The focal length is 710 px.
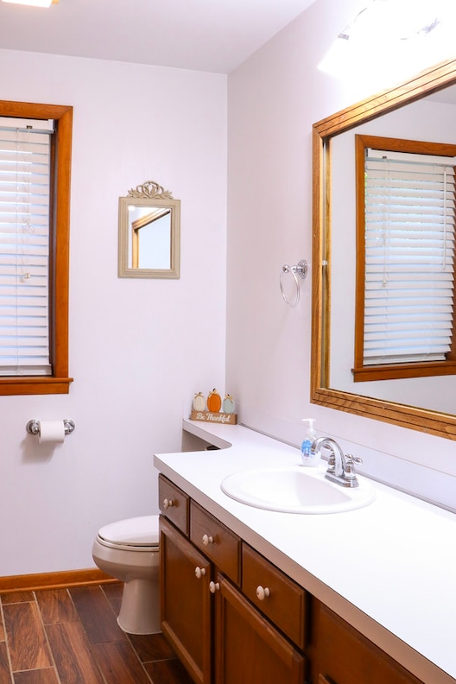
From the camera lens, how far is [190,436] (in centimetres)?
354

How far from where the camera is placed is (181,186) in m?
3.49

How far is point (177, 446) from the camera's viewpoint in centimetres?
352

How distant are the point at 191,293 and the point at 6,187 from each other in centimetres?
99

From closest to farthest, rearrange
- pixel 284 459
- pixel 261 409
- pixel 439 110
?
pixel 439 110, pixel 284 459, pixel 261 409

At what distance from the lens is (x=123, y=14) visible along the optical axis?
2.80 m

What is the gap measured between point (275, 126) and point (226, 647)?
80.0 inches

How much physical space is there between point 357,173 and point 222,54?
1.22 metres

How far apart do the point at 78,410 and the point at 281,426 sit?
1.02 meters

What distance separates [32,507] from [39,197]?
4.76ft

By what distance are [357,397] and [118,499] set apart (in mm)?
1550

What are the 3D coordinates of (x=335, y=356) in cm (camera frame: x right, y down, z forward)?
(38, 5, 254)

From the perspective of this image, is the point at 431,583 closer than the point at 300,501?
Yes

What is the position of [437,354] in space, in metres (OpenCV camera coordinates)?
(0.59, 0.04, 2.00)

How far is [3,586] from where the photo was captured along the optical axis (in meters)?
3.25

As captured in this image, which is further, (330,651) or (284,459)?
(284,459)

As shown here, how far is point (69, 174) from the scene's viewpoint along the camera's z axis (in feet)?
10.8

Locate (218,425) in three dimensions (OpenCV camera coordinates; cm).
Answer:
(-4, 39, 334)

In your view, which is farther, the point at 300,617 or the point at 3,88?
the point at 3,88

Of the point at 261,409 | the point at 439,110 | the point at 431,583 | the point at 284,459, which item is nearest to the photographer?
the point at 431,583

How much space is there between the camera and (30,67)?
3220 millimetres

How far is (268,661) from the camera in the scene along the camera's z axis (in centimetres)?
174

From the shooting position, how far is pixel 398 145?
85.5 inches
